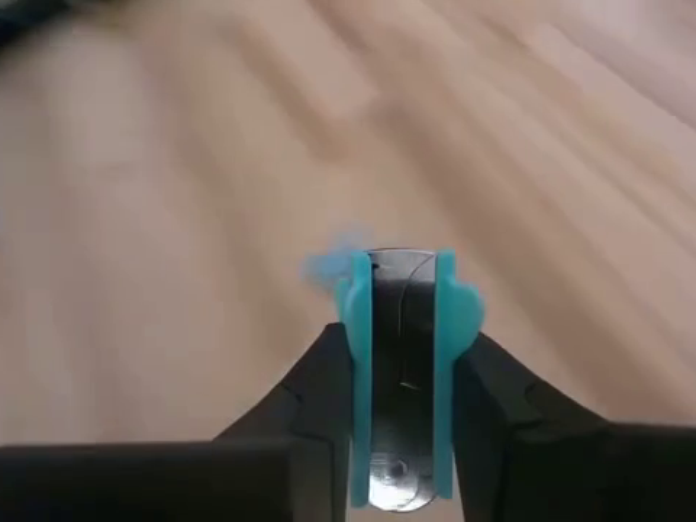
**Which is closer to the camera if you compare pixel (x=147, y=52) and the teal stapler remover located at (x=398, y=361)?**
teal stapler remover located at (x=398, y=361)

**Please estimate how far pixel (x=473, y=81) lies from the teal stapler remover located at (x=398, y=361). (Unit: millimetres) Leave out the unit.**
276

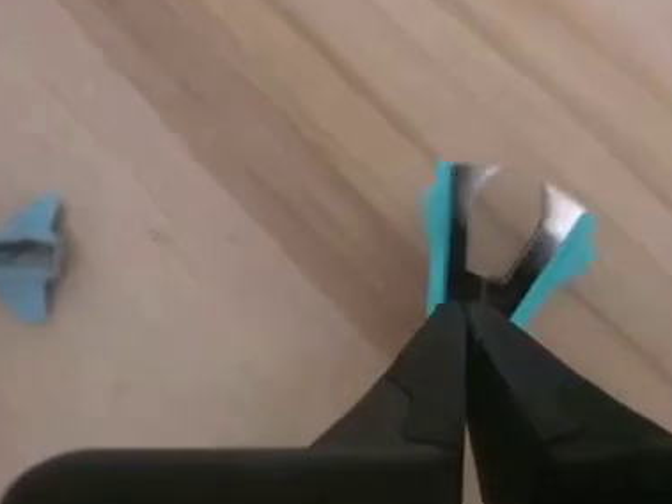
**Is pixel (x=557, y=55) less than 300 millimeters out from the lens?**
Yes

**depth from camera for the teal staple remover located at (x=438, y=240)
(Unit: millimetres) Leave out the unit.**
160

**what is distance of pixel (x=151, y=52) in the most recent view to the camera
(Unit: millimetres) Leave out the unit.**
188

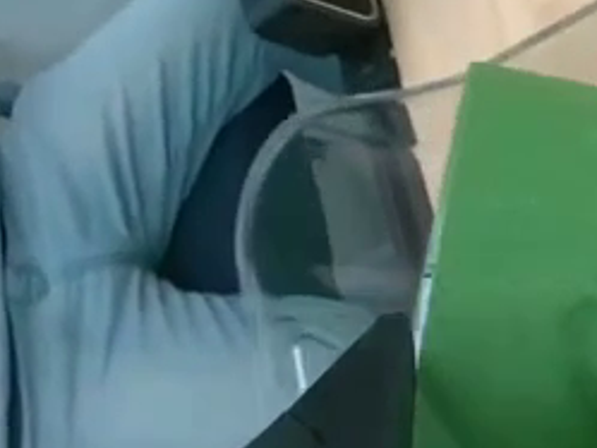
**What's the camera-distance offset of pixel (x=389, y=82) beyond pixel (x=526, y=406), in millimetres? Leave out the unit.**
210

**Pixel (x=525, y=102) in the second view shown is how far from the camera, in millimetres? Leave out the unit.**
168

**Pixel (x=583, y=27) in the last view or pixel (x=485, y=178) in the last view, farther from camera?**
pixel (x=583, y=27) in the last view

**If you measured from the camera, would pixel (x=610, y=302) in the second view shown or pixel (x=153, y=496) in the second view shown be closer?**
pixel (x=153, y=496) in the second view shown

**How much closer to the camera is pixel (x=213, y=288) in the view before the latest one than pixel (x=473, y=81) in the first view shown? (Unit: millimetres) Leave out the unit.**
143

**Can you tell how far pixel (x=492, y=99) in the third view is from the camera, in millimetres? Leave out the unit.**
106

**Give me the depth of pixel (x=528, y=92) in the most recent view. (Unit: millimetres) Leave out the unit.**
106

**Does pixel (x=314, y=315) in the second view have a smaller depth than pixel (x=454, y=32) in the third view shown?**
Yes

